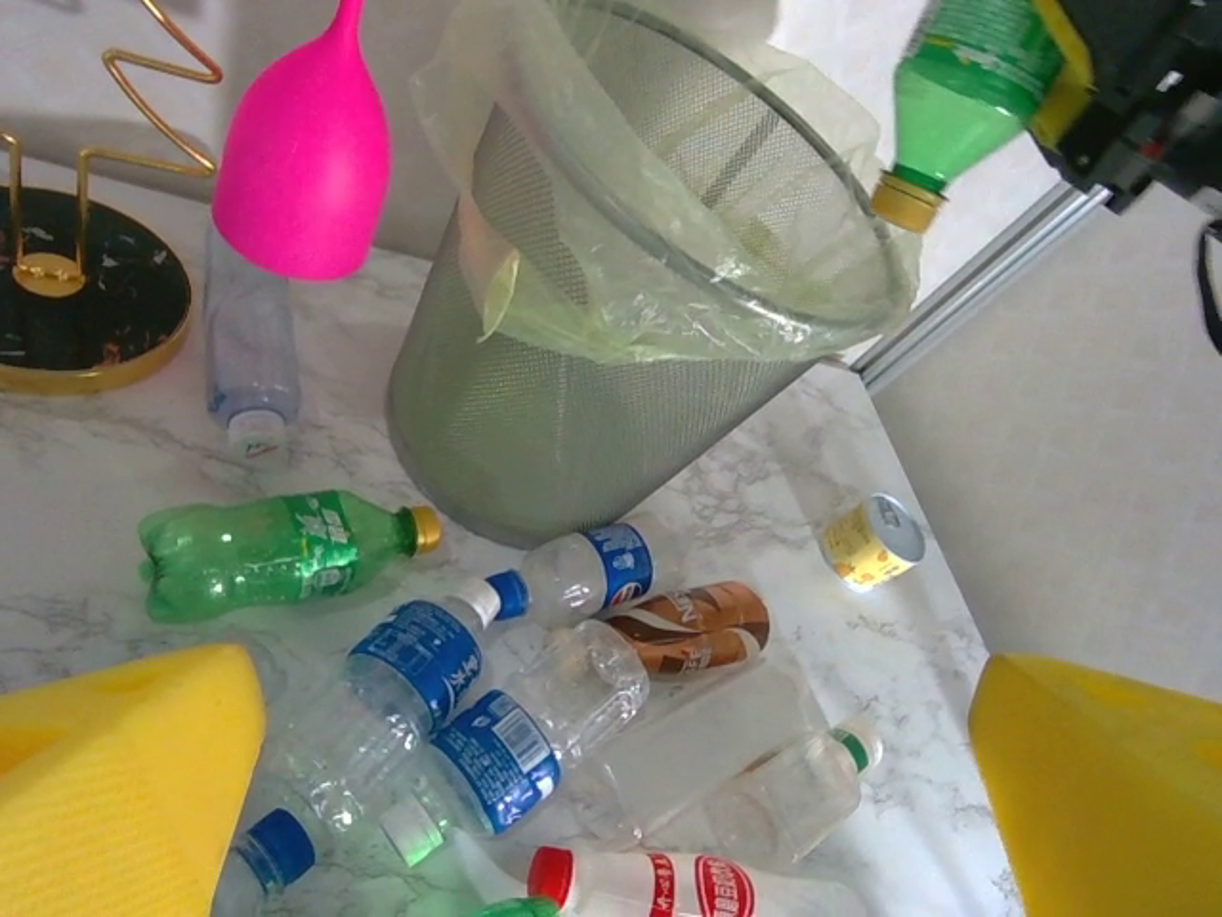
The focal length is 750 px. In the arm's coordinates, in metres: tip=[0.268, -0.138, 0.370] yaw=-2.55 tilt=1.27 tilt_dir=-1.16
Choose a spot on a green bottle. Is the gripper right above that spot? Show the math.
Green bottle: at (302, 545)
Where the gripper would land: below the picture
Gap right in the picture ≈ -0.022 m
Gap up in the picture ≈ 0.180 m
Picture right, in the arm's axes = (cos(yaw), sin(yaw)) = (cos(-2.55), sin(-2.55)) = (-0.830, -0.558)
Picture up, in the arm's axes = (-sin(yaw), cos(yaw)) = (0.558, -0.830)
Move = gap right × picture right + gap up × picture up = -0.022 × (-0.830, -0.558) + 0.180 × (0.558, -0.830) = (0.119, -0.137) m
Goal = tip + move = (0.268, -0.138) + (0.119, -0.137) = (0.387, -0.275) m
Distance to move = √(0.119² + (-0.137)²) = 0.181 m
Lined up (within 0.02 m)? 0.181 ≥ 0.02, so no
